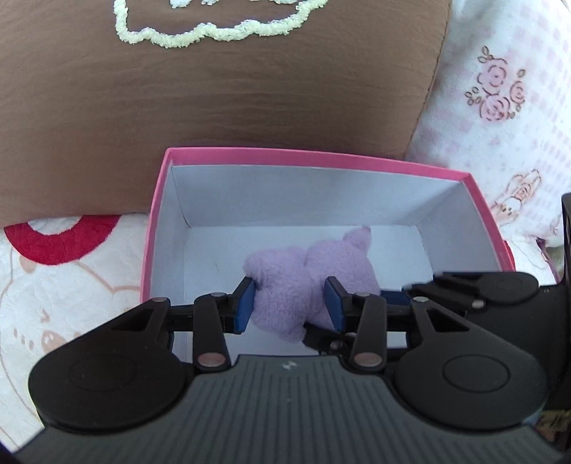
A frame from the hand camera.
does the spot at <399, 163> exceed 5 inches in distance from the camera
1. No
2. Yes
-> 2. Yes
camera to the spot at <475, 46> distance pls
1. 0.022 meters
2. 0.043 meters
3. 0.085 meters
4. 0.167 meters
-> 4. 0.167 meters
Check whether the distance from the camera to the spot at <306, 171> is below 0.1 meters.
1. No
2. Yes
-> 1. No
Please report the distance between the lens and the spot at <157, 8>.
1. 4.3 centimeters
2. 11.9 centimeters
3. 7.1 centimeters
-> 2. 11.9 centimeters
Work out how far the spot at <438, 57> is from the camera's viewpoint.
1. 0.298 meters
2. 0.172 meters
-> 2. 0.172 meters
